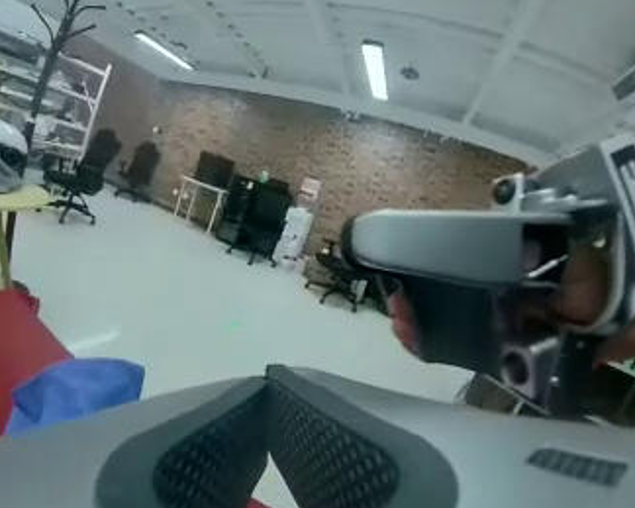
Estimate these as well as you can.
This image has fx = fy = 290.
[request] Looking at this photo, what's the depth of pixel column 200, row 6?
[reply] It's roughly 260 centimeters from the lens.
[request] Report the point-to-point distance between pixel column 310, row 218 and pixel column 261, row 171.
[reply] It comes to 114 centimeters.
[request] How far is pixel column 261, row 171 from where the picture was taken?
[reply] Depth: 443 centimeters.
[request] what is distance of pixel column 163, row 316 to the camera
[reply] Close to 181 centimeters.
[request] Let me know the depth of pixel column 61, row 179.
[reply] I'd estimate 230 centimeters.
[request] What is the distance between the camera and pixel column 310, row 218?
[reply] About 413 centimeters from the camera.
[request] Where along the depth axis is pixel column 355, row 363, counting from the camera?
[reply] Roughly 225 centimeters.
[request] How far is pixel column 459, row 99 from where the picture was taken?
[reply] 350 centimeters from the camera.
